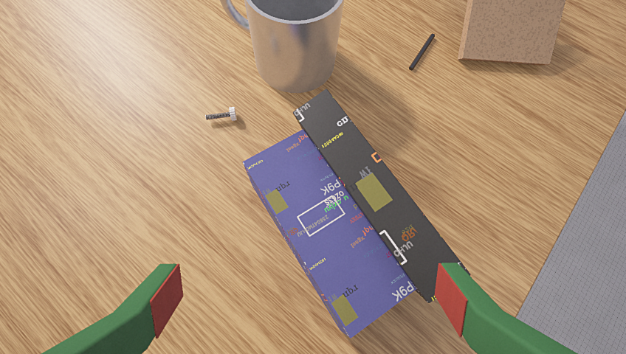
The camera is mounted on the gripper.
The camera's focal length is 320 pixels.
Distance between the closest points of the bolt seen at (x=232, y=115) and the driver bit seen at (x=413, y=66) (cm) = 17.5
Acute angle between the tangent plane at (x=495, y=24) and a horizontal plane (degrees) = 37
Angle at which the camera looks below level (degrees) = 69
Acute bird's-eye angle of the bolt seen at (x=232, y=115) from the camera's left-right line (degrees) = 11
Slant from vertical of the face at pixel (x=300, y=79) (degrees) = 0
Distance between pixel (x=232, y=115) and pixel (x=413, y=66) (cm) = 18.3
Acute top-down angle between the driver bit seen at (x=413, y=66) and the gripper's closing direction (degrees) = 57
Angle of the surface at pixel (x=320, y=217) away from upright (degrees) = 90
